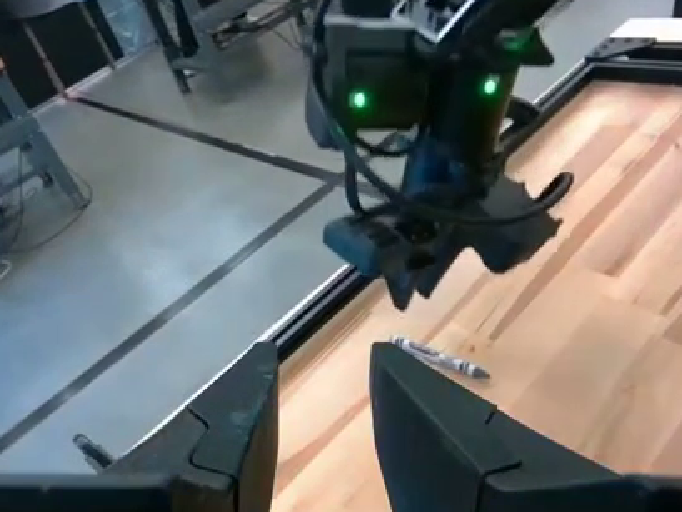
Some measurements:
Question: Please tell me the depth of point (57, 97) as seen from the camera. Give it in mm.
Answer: That's 4786mm.

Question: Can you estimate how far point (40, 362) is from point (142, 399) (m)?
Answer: ~0.597m

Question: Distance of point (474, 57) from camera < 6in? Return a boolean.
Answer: false

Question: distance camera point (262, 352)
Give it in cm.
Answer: Around 9.8cm.

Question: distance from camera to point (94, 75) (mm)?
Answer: Around 4999mm.

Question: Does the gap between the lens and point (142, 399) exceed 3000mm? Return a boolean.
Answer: false

